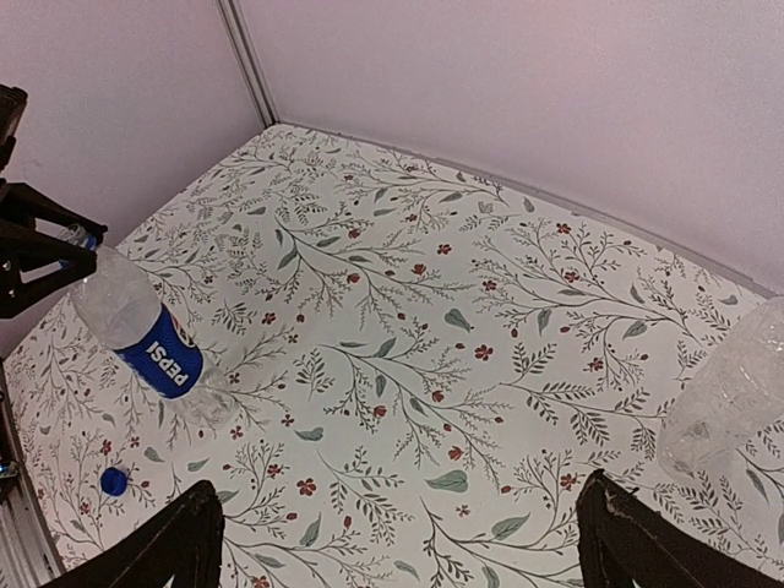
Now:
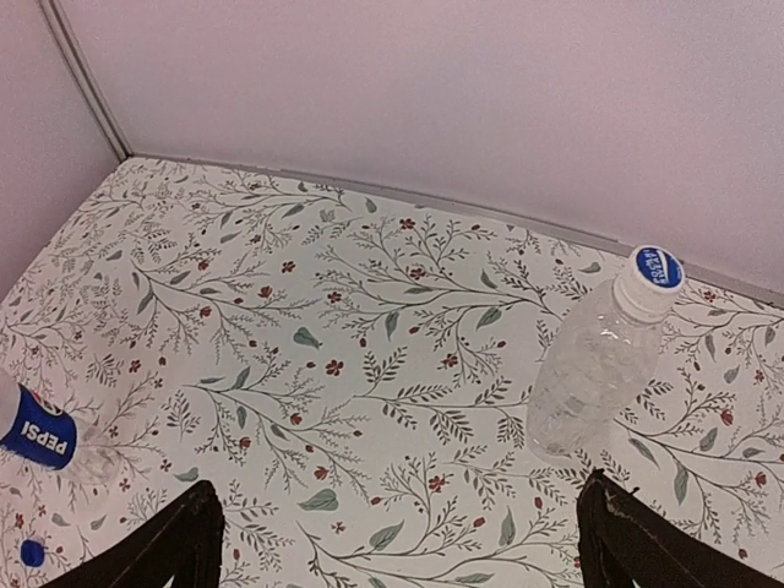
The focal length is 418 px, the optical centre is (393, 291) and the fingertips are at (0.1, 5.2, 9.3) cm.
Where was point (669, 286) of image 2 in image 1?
out of view
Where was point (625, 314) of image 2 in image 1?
out of view
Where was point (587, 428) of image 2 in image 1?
[712, 451]
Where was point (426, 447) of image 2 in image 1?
[564, 444]
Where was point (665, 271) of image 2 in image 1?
out of view
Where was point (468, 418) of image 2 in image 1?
[607, 422]
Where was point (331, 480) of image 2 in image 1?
[464, 462]
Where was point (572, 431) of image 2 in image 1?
[699, 452]
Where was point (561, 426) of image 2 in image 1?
[690, 445]
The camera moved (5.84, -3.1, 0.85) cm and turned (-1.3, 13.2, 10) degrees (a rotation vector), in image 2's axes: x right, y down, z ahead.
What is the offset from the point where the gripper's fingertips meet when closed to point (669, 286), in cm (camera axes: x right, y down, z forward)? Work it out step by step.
Same point in image 1: out of view, so can't triangulate
Depth by eye ≈ 15.7 cm
Right of the camera ≈ 12.2 cm
Down from the camera ≈ -0.2 cm
Offset = (right, down, depth) - fingertips = (12.2, -0.2, 15.7) - (0.1, 5.2, 9.3) = (12.1, -5.4, 6.4) cm
Between the fingers? no
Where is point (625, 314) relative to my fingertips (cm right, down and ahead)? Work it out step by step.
Same point in image 1: out of view, so can't triangulate
Depth by eye ≈ 18.0 cm
Right of the camera ≈ 11.2 cm
Down from the camera ≈ 1.1 cm
Offset = (right, down, depth) - fingertips = (11.2, 1.1, 18.0) - (0.1, 5.2, 9.3) = (11.1, -4.1, 8.7) cm
Between the fingers? no
